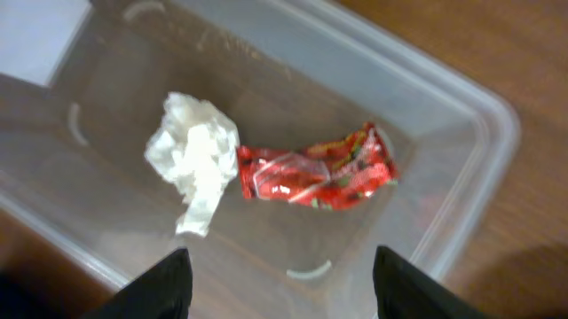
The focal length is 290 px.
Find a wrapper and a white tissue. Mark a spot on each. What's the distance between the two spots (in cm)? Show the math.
Wrapper: pixel (328, 175), depth: about 21.2 cm
White tissue: pixel (190, 154), depth: about 20.6 cm
Gap across the image: about 10.1 cm
Depth gap = 21.2 - 20.6 = 0.6 cm
Distance = sqrt(gap across the image^2 + depth gap^2) = sqrt(10.1^2 + 0.6^2) = 10.1 cm
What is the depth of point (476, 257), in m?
0.238
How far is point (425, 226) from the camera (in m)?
0.241
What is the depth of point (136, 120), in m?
0.260
